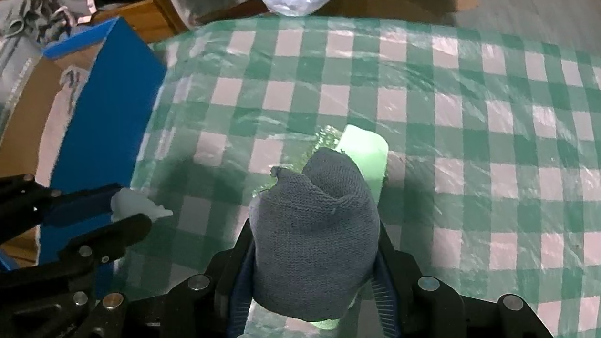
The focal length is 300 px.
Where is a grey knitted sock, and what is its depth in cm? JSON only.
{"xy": [315, 225], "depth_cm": 8.5}
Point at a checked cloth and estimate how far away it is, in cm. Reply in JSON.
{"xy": [514, 184], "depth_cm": 23.8}
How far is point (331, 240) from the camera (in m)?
0.085
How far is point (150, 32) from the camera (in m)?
0.824
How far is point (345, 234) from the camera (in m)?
0.086
